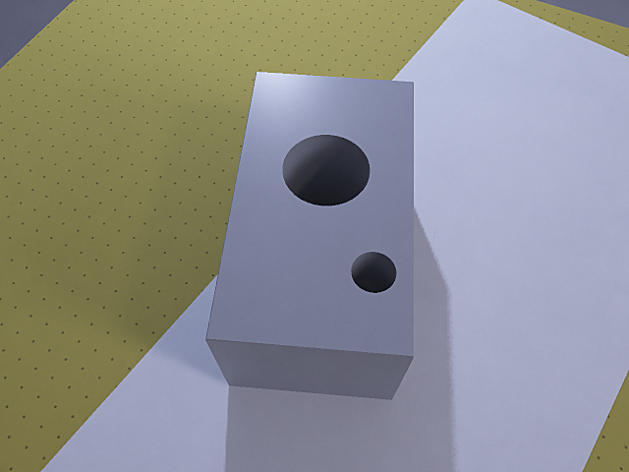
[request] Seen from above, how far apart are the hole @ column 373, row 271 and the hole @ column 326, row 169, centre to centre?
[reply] approx. 0.062 m
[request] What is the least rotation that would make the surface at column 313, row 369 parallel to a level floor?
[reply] approx. 90 degrees
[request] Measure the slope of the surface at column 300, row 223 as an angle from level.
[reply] approx. 0 degrees
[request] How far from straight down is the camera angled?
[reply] approx. 29 degrees
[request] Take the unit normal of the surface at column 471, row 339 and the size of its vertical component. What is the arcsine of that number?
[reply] approx. 90 degrees
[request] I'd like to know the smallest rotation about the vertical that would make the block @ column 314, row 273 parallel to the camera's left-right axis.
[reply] approx. 85 degrees
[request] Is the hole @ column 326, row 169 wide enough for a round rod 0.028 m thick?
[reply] yes
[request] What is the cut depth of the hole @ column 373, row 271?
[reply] approx. 0.031 m
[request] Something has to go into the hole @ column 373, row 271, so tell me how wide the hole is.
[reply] approx. 0.021 m
